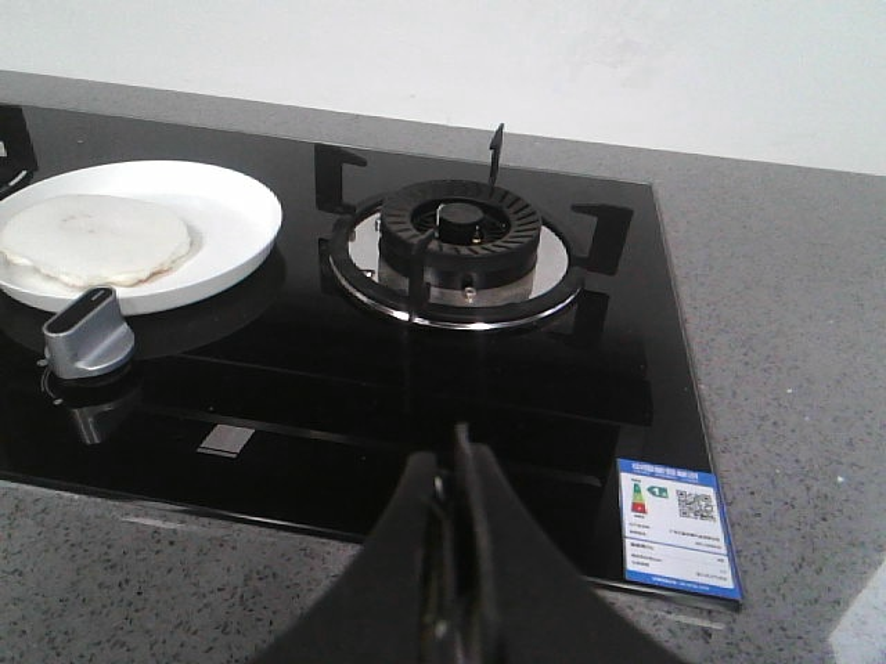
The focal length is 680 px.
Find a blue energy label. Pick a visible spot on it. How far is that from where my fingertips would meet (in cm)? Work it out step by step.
Where the fingertips would meet: at (456, 503), depth ≈ 11.7 cm
Blue energy label: at (677, 526), depth ≈ 30.2 cm
Ahead = object depth − fingertip depth = 30.2 − 11.7 = 18.5 cm
Right of the fingertips ≈ 10.2 cm
Down from the fingertips ≈ 6.1 cm
Straight-line distance = √(ahead² + right² + down²) = √(18.5² + 10.2² + 6.1²) = 22.0 cm
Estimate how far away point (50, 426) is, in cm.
32.7
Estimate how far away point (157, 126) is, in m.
0.644
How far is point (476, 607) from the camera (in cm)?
7.4
